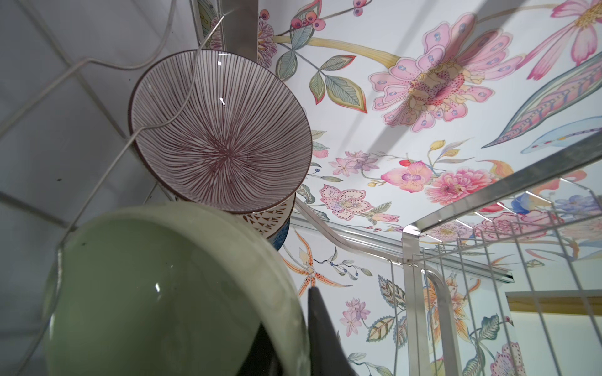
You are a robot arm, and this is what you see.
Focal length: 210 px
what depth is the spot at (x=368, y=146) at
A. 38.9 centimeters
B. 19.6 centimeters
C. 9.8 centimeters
A

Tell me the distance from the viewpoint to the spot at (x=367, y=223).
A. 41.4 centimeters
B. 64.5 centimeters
B

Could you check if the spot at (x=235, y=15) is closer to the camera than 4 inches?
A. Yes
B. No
B

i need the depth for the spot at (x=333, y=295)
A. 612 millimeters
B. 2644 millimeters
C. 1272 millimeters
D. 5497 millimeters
A

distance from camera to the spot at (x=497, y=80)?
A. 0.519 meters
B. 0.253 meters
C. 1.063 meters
B

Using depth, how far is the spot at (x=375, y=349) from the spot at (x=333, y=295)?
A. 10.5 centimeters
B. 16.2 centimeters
B

